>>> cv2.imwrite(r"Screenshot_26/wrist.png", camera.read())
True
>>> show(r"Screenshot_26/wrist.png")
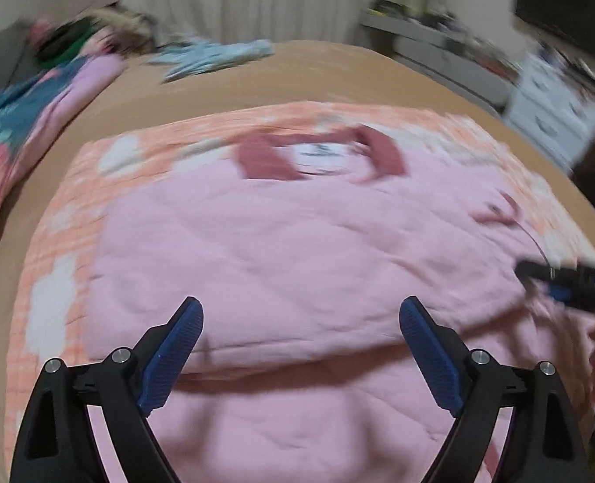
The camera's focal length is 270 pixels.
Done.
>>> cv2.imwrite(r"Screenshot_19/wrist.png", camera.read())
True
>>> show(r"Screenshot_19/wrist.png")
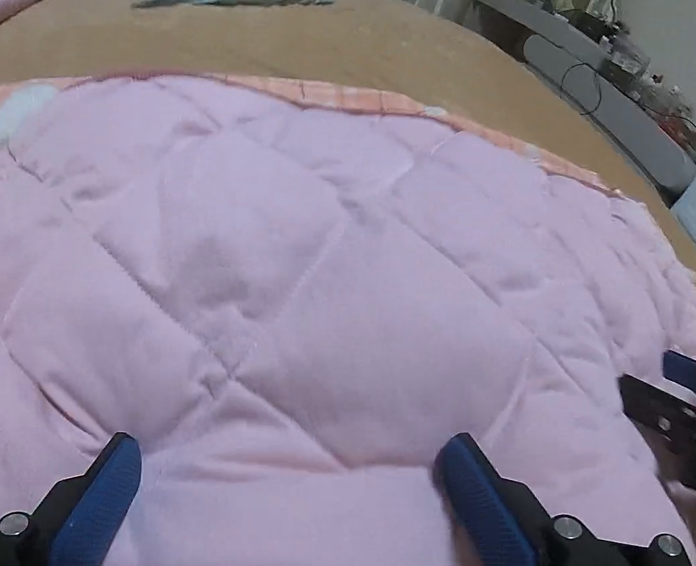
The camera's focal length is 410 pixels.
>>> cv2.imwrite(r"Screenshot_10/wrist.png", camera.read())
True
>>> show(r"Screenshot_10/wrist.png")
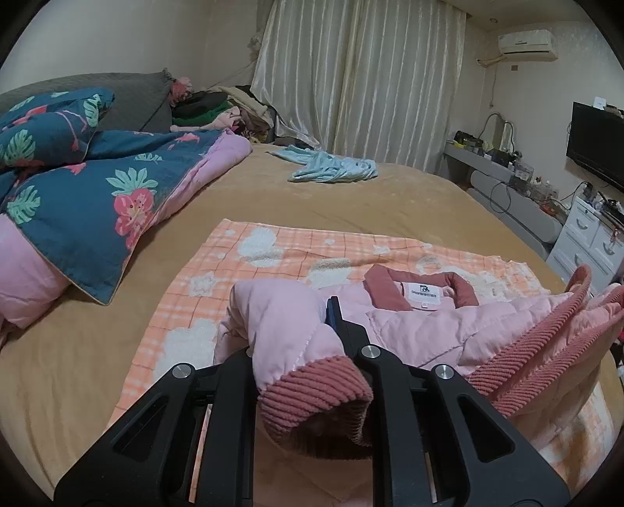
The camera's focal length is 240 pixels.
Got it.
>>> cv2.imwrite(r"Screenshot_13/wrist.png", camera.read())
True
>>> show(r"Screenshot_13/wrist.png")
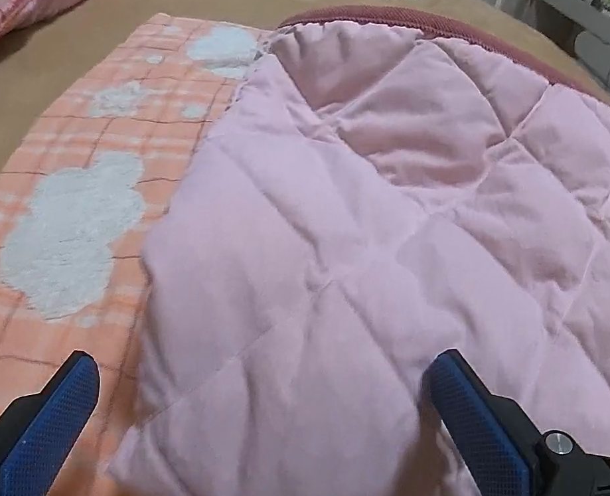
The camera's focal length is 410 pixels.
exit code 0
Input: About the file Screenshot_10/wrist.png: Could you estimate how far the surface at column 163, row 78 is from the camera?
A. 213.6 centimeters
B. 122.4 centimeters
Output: B. 122.4 centimeters
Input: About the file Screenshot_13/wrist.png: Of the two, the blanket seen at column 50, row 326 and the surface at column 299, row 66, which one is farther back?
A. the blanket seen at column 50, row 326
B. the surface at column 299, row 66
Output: B. the surface at column 299, row 66
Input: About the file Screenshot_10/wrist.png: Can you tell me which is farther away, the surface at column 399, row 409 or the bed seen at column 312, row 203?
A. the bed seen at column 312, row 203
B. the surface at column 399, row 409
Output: A. the bed seen at column 312, row 203
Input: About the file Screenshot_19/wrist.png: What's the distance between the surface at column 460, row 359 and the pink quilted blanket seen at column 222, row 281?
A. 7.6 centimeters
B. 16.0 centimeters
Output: A. 7.6 centimeters
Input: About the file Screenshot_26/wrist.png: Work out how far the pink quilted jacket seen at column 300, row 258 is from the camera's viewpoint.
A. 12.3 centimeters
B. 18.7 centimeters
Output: B. 18.7 centimeters
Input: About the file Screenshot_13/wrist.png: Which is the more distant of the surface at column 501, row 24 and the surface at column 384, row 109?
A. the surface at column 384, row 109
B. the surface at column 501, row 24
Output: B. the surface at column 501, row 24
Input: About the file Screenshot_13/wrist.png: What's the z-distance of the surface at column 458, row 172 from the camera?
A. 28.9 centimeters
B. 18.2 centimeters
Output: B. 18.2 centimeters
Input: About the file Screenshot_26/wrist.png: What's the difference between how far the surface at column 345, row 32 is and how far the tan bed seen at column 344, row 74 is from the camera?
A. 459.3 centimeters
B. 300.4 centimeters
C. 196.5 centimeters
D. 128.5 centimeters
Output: D. 128.5 centimeters
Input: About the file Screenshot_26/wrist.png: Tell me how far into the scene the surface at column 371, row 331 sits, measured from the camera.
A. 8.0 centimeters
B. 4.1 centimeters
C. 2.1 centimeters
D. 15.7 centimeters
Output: D. 15.7 centimeters
